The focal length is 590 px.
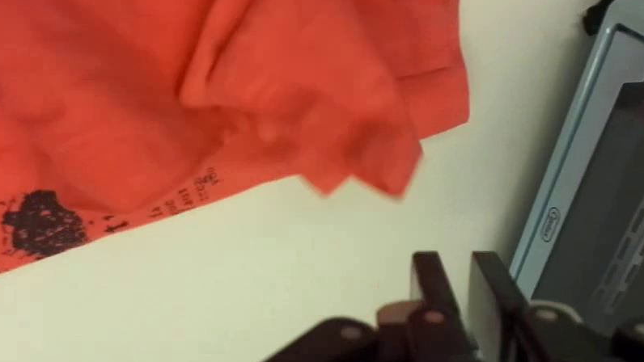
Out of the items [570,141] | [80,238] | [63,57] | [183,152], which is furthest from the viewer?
[570,141]

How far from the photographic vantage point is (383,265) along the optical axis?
0.42 metres

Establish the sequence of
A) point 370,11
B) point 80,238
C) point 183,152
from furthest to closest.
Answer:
point 80,238 > point 370,11 > point 183,152

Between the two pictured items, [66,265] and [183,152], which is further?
[66,265]

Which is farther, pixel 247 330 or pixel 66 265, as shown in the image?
pixel 247 330

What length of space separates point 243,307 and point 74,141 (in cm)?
20.6

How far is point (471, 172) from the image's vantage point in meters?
0.39

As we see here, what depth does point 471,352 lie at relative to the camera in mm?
106

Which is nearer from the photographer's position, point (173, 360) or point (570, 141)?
point (570, 141)

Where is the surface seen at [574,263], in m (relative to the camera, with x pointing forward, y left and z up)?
(0.376, -0.163, -0.053)

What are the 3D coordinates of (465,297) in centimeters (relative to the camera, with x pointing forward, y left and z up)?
(46.4, -11.5, -9.3)

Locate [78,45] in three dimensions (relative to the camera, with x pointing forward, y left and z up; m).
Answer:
(0.213, 0.084, 0.047)

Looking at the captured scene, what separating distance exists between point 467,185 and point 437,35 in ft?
0.40

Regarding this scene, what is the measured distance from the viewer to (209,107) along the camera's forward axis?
0.26 m

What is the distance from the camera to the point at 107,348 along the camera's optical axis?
1.225 ft

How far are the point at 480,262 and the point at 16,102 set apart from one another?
0.537 feet

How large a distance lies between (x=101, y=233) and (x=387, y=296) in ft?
0.70

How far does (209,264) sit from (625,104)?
255 mm

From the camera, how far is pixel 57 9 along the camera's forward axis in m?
0.21

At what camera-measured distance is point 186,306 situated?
0.38m

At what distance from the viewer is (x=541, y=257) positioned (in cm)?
39.0

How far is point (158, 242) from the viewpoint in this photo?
34.2cm
